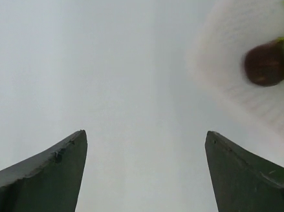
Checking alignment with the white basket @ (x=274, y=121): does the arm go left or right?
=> right
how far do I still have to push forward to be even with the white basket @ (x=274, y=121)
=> 0.115m
